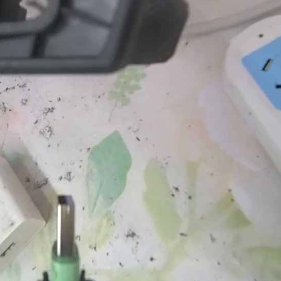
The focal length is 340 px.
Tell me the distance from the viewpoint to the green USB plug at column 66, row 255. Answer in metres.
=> 0.089 metres
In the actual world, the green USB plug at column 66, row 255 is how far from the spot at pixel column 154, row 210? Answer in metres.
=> 0.137 metres
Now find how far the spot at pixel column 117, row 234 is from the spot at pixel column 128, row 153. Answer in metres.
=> 0.048 metres
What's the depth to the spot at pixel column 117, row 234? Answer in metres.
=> 0.223 metres
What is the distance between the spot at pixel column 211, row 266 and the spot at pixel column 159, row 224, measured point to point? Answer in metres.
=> 0.033 metres
